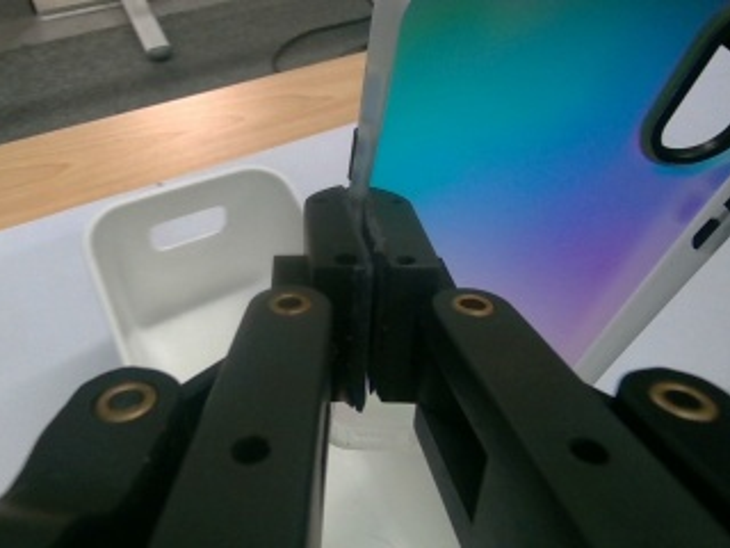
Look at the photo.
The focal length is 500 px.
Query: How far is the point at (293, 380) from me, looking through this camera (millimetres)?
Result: 62 mm
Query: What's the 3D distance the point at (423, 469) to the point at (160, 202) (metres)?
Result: 0.194 m
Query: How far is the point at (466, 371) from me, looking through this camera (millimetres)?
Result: 66 mm
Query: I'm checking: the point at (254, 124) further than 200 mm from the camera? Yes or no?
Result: yes
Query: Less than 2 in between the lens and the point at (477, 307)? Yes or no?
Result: no
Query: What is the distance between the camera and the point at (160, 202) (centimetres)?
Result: 22.2 cm
